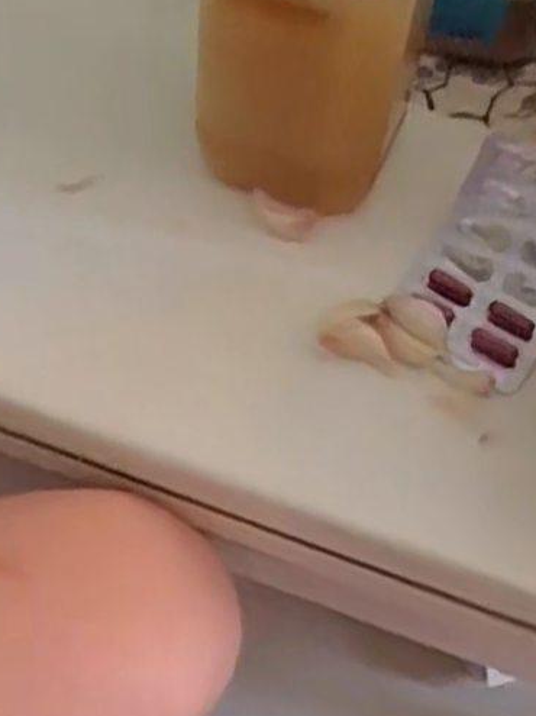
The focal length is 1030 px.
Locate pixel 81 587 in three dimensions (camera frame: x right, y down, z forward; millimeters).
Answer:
(-56, 69, 312)

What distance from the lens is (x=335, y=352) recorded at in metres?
0.362

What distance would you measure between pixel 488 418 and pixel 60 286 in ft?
0.535

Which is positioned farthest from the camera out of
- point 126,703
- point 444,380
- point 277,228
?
point 277,228

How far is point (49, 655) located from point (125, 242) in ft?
0.527

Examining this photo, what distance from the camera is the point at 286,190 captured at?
15.55 inches

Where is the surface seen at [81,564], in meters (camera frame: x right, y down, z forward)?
(-0.057, 0.063, 0.316)

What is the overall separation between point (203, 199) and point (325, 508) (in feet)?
0.471

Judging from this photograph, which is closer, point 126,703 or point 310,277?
point 126,703

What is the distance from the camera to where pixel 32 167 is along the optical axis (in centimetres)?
40.8

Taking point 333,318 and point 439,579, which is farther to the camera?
point 333,318

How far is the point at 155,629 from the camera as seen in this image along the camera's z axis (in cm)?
31.8

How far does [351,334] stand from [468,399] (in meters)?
0.047

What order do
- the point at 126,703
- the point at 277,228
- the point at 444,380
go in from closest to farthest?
the point at 126,703 < the point at 444,380 < the point at 277,228

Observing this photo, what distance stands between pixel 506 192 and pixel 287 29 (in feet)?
0.361

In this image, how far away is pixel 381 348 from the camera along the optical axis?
367 millimetres

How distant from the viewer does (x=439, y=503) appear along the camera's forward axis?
0.333 metres

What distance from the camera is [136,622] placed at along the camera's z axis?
0.316 m

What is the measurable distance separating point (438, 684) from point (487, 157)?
0.511 m

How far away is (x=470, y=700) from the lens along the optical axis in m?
0.782

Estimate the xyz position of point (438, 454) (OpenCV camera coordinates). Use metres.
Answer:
(0.057, 0.032, 0.344)

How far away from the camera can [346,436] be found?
1.134ft

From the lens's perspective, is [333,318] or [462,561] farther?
[333,318]
